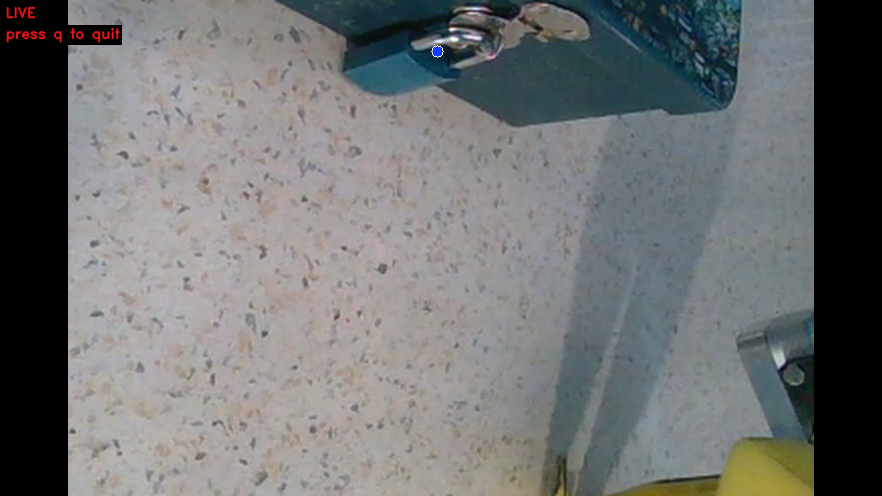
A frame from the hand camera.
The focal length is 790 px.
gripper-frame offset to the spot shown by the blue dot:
right by 0.025 m, up by 0.007 m, forward by 0.144 m
